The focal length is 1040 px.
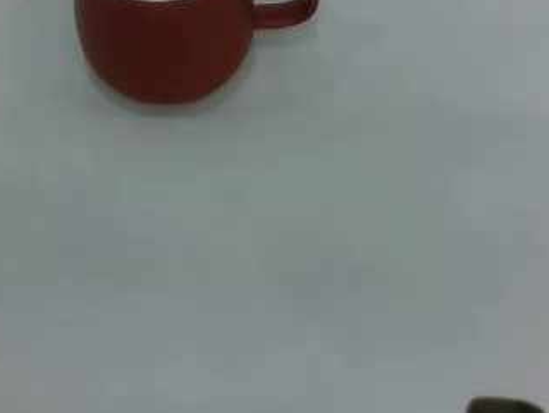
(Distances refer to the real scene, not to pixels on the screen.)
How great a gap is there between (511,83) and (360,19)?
0.300 ft

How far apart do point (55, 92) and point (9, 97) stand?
0.026 meters

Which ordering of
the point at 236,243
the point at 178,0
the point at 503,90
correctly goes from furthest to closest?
the point at 503,90 → the point at 236,243 → the point at 178,0

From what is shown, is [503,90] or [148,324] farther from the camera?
[503,90]

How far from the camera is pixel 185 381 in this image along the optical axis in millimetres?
502

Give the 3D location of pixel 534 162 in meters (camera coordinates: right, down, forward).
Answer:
(0.137, -0.024, 0.572)

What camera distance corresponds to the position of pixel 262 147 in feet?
1.850

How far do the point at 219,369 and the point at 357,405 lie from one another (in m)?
0.067

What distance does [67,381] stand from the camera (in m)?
0.497

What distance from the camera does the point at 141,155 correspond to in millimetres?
556

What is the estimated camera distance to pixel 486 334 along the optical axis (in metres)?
0.526

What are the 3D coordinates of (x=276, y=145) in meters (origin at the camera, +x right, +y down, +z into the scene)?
(0.001, -0.033, 0.565)

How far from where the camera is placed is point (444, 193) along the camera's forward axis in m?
0.559

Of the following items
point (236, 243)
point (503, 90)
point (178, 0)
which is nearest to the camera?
point (178, 0)

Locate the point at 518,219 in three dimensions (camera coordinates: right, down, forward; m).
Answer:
(0.126, 0.006, 0.556)

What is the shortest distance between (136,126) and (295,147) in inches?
3.41

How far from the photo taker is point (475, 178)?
22.25 inches

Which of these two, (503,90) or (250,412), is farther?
(503,90)

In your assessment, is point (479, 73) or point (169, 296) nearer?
point (169, 296)

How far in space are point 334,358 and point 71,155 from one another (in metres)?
0.175

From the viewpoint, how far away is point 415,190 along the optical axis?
1.834ft

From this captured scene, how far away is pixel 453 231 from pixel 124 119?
18.4 centimetres

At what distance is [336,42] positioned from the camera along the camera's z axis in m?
0.599
